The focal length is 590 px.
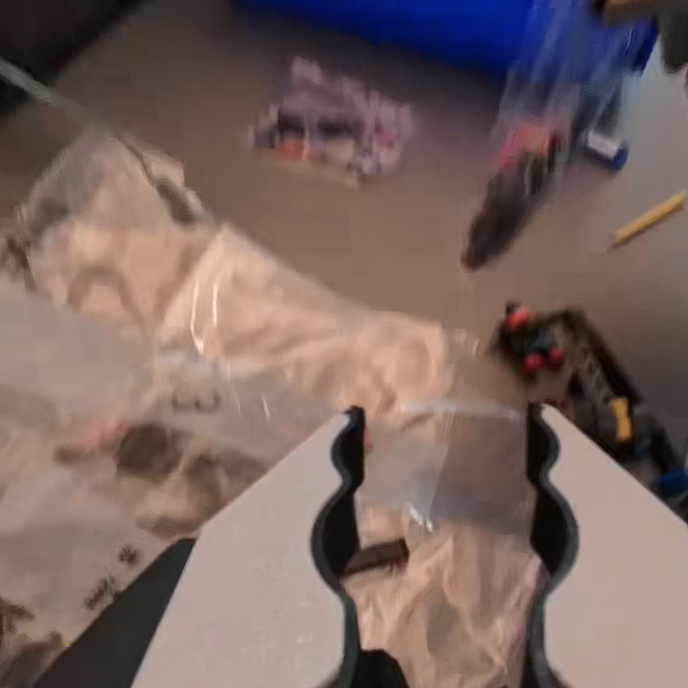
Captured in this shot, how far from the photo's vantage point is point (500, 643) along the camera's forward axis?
0.204 metres

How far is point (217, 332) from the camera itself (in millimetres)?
298

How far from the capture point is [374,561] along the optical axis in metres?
0.216

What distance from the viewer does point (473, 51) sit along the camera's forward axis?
0.445m

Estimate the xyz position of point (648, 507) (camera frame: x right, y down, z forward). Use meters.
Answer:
(0.051, 0.027, 0.087)

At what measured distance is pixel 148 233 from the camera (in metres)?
0.323

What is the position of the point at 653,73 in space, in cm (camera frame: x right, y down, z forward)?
(23.7, -19.6, 46.2)

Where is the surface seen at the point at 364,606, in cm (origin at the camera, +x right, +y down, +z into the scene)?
(0.8, 10.0, 20.8)

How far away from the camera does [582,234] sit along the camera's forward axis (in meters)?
0.353

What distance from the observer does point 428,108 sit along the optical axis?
0.422 metres

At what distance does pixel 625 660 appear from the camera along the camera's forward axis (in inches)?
2.38

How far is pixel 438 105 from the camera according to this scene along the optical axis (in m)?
0.424
